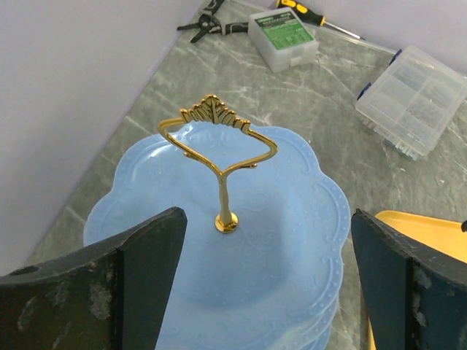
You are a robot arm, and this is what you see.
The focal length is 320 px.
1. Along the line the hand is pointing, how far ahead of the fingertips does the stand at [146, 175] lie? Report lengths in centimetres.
5.0 centimetres
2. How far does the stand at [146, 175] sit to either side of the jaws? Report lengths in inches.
3.2 inches left
